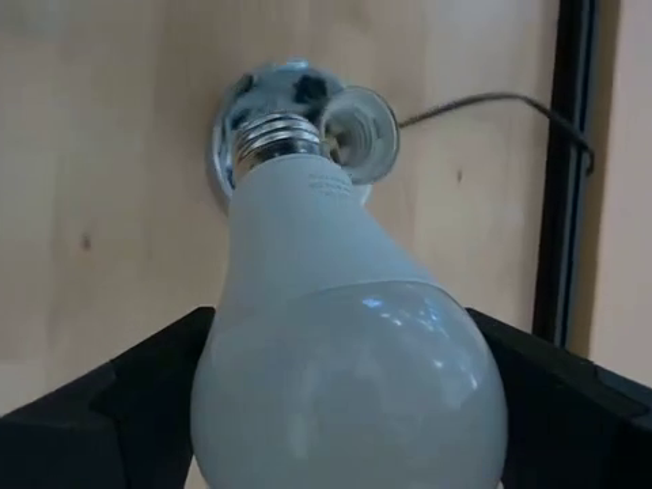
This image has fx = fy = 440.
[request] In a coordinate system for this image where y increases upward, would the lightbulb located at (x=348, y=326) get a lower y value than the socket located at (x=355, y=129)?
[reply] Yes
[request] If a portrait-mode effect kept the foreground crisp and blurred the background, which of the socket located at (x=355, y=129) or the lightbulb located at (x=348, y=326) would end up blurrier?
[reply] The socket
